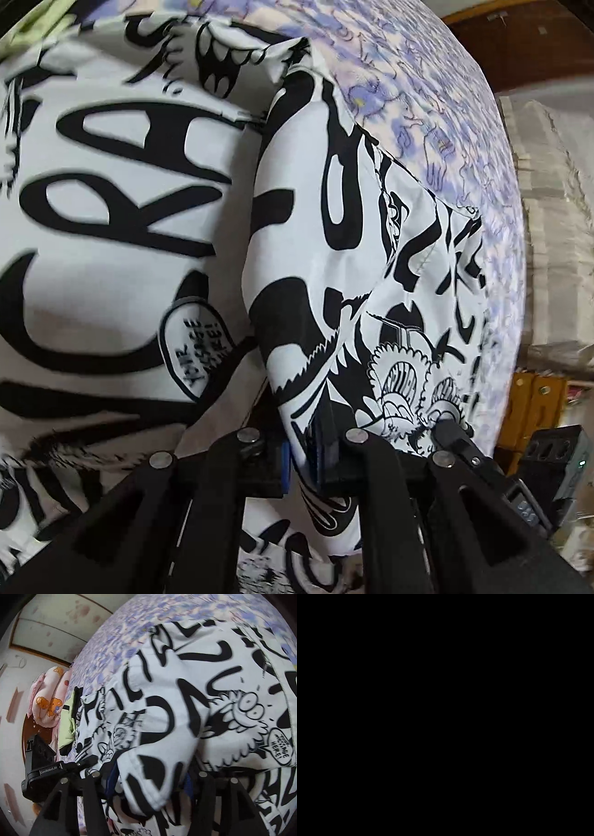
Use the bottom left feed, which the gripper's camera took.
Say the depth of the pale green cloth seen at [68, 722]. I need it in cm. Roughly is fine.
44
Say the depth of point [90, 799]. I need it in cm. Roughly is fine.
5
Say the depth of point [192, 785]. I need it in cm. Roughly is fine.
7
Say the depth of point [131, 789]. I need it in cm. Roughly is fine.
8
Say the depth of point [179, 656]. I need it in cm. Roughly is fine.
16
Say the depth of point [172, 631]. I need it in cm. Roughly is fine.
16
